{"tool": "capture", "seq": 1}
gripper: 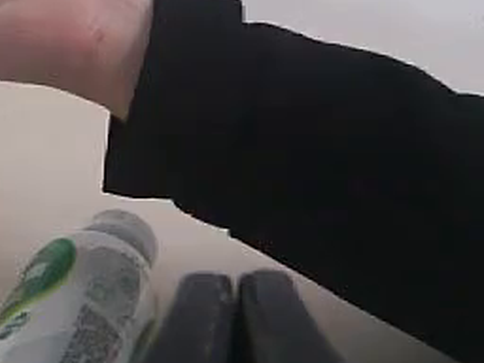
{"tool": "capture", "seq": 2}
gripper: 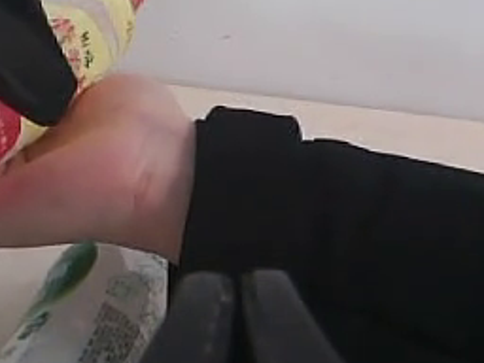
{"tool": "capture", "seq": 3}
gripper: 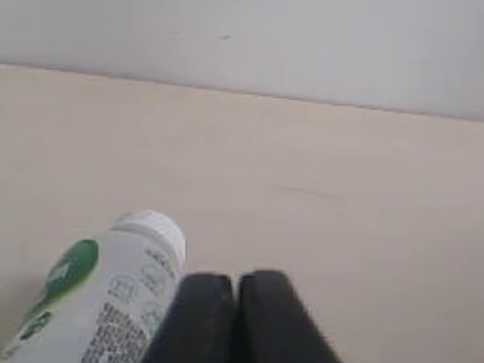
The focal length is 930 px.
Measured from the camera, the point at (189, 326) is 102 mm away.
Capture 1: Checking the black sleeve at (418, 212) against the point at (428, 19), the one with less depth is the black sleeve at (418, 212).
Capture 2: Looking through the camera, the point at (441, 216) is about 324 mm away.
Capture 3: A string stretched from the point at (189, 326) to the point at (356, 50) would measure 623 mm.
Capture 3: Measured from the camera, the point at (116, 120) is 671 mm away.
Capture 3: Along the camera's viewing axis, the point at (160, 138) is 650 mm out.
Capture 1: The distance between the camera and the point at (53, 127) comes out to 654 mm.
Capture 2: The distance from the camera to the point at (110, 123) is 322 mm.
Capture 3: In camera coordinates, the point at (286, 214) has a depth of 573 mm.
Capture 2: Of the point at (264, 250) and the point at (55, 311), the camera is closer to the point at (264, 250).
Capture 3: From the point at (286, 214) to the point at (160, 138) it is 124 mm.
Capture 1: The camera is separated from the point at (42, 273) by 406 mm.
